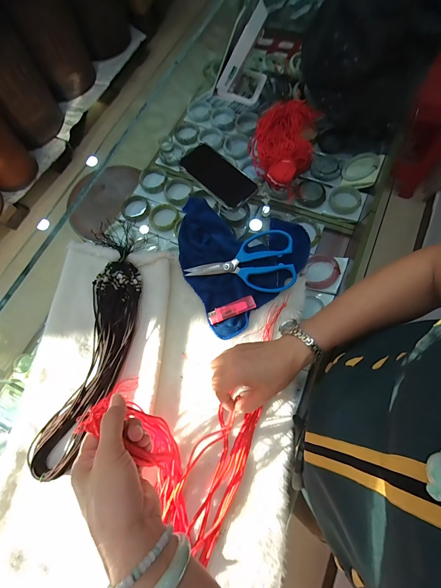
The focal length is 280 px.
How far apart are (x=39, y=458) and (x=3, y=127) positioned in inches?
59.05

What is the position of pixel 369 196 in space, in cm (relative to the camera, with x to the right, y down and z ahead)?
(33.7, -22.0, 62.4)

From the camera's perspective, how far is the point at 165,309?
1.468ft

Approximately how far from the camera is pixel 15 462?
0.386m

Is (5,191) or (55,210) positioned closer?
(5,191)

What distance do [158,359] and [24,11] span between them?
1.611m

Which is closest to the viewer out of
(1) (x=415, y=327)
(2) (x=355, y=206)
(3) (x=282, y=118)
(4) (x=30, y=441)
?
(1) (x=415, y=327)

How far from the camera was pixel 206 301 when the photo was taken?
462 mm

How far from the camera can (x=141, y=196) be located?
67.7 centimetres

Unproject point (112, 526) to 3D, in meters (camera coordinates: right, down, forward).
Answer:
(-0.082, 0.177, 0.210)

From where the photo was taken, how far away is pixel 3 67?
110.4cm

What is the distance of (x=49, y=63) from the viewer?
131.7 centimetres

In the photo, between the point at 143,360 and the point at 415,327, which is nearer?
the point at 415,327

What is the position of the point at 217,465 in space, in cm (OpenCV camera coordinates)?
(-0.4, 24.9, 40.0)

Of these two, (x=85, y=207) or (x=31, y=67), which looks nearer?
(x=85, y=207)

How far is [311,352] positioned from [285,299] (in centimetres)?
13.1

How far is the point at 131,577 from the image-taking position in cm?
19.4

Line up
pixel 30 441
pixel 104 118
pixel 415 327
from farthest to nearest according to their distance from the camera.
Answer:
pixel 104 118
pixel 30 441
pixel 415 327

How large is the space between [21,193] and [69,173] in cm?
30.2

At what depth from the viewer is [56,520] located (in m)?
0.365

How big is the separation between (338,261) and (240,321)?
257mm

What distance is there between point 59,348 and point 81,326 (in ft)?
0.147

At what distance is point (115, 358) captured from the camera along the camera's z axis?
419mm
